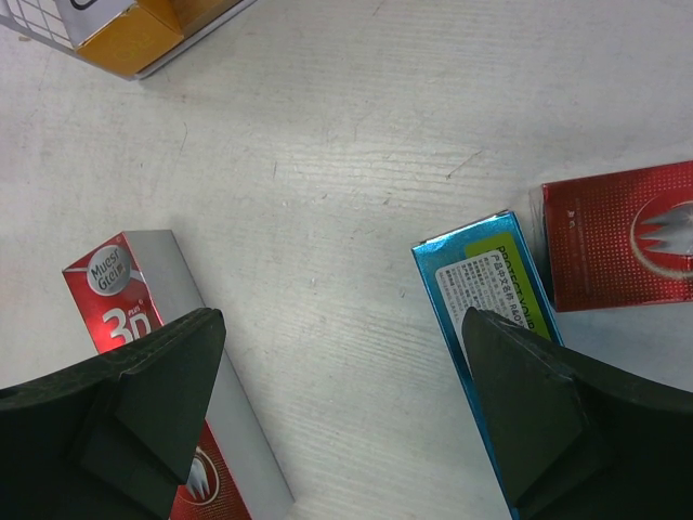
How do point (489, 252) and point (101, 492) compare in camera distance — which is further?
point (489, 252)

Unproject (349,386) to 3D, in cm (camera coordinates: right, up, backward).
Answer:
(0.3, -7.5, -25.1)

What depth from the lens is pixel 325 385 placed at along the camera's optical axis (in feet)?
0.837

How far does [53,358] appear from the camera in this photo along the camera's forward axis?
32.0cm

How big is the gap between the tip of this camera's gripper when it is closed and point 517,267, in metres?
0.083

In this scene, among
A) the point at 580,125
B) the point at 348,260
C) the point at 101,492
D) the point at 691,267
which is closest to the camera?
the point at 101,492

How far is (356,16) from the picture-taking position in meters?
0.233

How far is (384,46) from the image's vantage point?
23.0 cm

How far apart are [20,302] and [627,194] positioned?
40.1cm

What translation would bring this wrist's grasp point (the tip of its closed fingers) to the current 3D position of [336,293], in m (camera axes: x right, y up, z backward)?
(-0.002, -0.001, -0.100)

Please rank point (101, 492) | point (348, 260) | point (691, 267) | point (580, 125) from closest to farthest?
point (101, 492) → point (691, 267) → point (580, 125) → point (348, 260)

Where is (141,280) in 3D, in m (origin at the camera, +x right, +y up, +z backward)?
(-0.116, -0.012, -0.243)

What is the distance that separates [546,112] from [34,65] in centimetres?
34.4

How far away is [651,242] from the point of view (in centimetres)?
16.6

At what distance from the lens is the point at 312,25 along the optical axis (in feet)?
0.791

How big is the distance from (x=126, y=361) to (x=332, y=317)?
0.534 feet

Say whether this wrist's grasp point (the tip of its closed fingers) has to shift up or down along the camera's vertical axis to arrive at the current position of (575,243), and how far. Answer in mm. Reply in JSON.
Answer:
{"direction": "up", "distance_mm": 25}

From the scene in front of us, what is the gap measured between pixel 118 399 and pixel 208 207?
0.199 meters

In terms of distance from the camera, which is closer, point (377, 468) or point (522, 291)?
point (522, 291)

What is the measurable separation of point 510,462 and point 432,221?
0.140 meters

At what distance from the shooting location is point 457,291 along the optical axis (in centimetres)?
18.8

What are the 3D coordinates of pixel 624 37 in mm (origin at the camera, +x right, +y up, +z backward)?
(131, 103, -197)

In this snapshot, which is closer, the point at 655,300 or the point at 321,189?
the point at 655,300

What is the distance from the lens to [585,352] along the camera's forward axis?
212 mm

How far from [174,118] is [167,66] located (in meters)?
0.034

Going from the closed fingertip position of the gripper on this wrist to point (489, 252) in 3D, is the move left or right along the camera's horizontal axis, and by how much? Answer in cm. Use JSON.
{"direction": "right", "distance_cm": 6.5}

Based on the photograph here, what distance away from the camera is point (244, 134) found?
0.259 m
